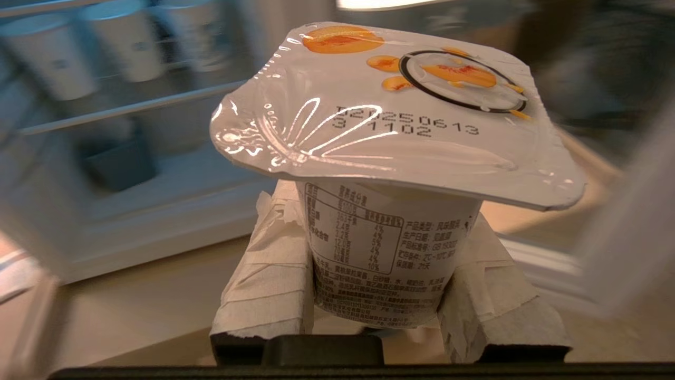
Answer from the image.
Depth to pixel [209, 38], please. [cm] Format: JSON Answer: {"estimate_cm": 45}
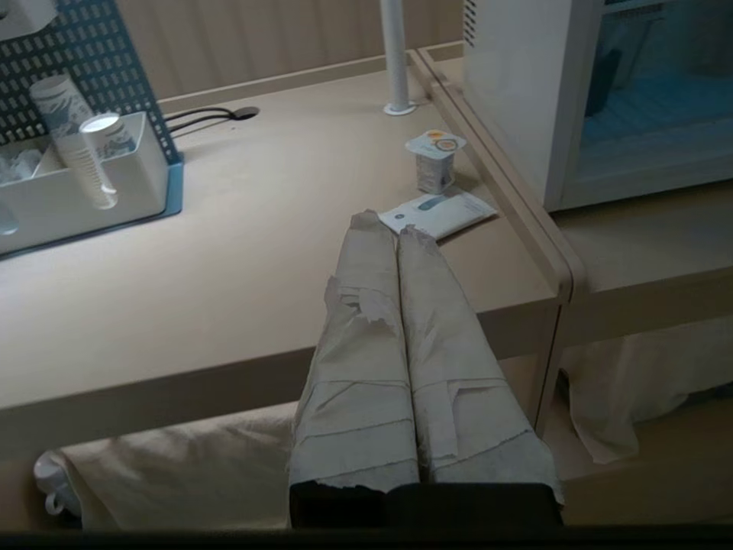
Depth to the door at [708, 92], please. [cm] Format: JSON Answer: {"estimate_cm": 68}
